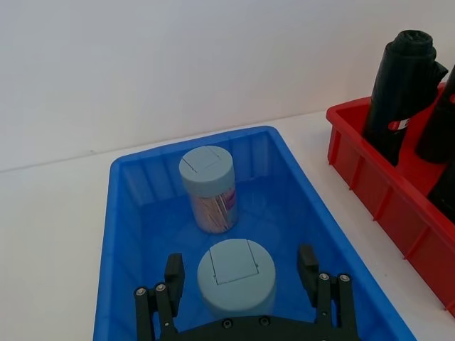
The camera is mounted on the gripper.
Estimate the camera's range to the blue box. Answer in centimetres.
29.8 cm.
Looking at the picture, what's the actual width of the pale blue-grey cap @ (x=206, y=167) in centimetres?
4.5 cm.
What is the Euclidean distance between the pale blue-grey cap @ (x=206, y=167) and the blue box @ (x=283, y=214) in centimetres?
10.8 cm.
